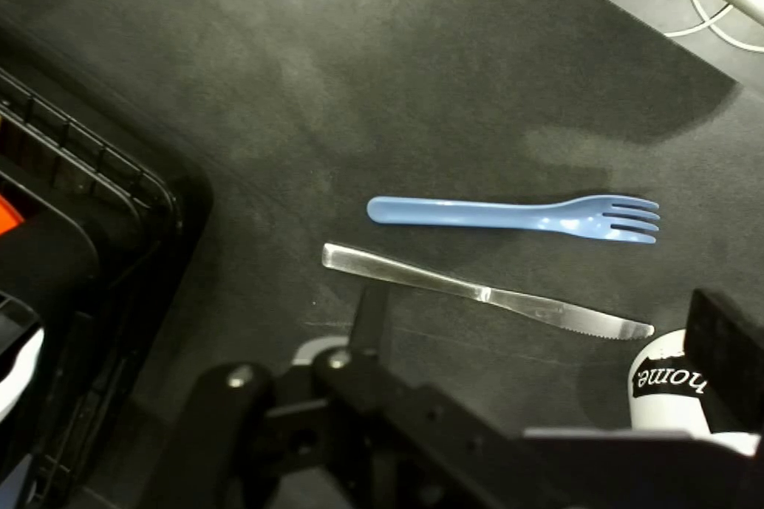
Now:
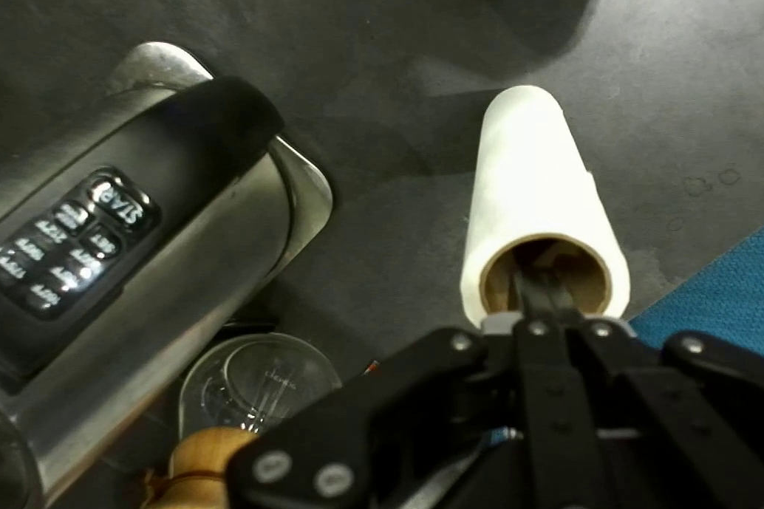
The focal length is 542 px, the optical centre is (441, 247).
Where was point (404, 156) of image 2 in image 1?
out of view
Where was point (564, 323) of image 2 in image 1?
on the gripper
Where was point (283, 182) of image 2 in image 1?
out of view
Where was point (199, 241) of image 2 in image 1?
out of view
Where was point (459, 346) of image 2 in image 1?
on the gripper
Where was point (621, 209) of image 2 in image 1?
out of view
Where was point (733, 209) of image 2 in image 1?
out of view
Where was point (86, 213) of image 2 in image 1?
out of view
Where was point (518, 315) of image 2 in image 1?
on the gripper
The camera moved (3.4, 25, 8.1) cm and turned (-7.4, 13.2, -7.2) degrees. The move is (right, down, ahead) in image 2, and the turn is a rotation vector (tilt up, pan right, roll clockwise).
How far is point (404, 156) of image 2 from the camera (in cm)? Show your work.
Same point in image 1: out of view, so can't triangulate
Depth ≈ 37.1 cm
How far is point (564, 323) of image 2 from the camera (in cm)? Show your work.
Same point in image 1: it moves with the camera, so can't triangulate
Depth ≈ 13.5 cm
